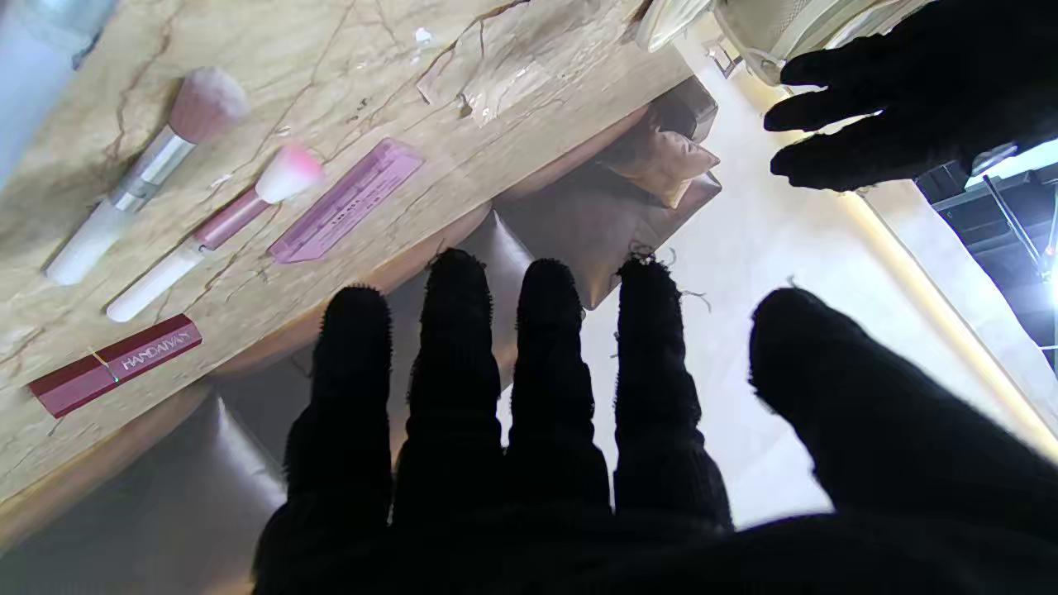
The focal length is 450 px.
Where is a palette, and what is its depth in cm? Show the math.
Location: (347, 201)
Edges: (281, 263), (409, 146)
Apparent span = √((409 − 281)² + (263 − 146)²) = 173 px
Real span ≈ 12.3 cm
Distance from the camera = focal length × real span / apparent span = 450 × 12.3 / 173 = 32.0 cm
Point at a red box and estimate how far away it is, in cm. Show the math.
Location: (116, 364)
Edges: (107, 346), (125, 382)
Apparent span = √((125 − 107)² + (382 − 346)²) = 40 px
Real span ≈ 2.4 cm
Distance from the camera = focal length × real span / apparent span = 450 × 2.4 / 40 = 27.0 cm
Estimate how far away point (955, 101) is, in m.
0.204
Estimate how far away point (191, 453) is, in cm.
45.1
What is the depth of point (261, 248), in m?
0.302
